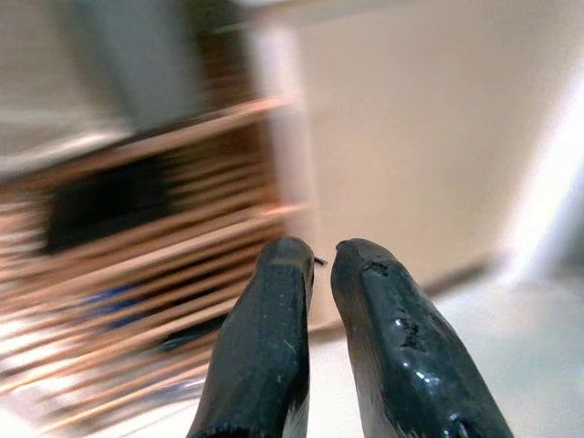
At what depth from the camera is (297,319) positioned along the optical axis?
0.208ft

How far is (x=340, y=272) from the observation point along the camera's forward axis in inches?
3.33

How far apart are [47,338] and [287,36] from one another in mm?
751

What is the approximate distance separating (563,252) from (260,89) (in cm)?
78.4

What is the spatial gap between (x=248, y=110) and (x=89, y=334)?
1.945 feet

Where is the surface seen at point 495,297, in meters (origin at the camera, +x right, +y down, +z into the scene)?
(0.463, 0.188, 0.841)

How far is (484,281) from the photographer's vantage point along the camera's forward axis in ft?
2.874

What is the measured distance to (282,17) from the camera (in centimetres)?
38.9

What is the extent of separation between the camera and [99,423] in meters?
0.822

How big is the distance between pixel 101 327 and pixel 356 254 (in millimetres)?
838

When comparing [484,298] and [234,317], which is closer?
[234,317]

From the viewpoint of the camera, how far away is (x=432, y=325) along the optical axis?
0.062 metres

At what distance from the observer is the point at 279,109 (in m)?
0.465

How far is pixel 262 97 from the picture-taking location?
1.669 ft

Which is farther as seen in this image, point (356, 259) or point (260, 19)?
point (260, 19)

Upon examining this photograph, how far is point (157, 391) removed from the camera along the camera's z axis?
842mm

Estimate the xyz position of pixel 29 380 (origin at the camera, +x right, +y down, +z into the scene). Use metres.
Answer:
(-0.548, 0.347, 0.770)

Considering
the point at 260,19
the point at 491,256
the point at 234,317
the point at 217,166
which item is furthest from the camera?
the point at 491,256

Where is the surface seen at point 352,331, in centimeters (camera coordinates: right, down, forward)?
(1.2, 2.4, 7.5)

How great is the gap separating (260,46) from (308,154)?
0.558 feet

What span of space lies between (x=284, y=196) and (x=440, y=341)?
0.569 metres

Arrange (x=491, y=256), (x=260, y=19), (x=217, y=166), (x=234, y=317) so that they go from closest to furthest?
1. (x=234, y=317)
2. (x=260, y=19)
3. (x=217, y=166)
4. (x=491, y=256)

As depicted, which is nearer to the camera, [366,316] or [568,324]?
[366,316]
